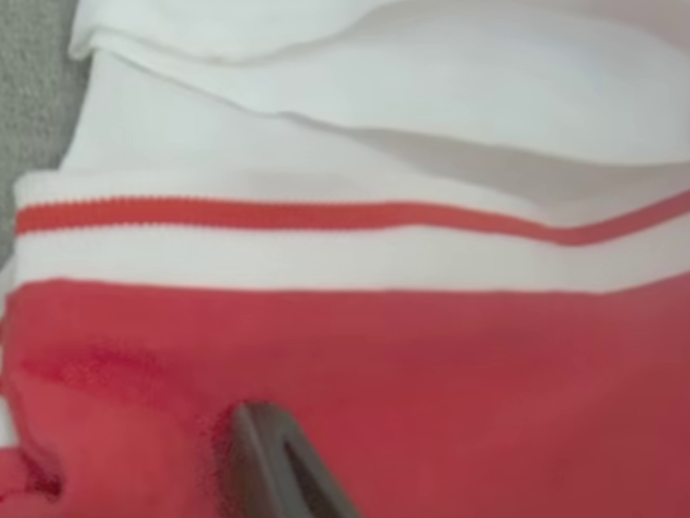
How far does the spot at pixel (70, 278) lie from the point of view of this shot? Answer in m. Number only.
0.099
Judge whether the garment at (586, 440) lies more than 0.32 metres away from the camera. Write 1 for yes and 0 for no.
0
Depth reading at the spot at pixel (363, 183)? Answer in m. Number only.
0.129
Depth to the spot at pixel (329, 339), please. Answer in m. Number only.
0.113
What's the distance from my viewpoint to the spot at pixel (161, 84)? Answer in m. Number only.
0.135
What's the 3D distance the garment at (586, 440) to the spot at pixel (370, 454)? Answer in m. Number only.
0.031
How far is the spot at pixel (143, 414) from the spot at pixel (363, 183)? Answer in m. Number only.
0.048
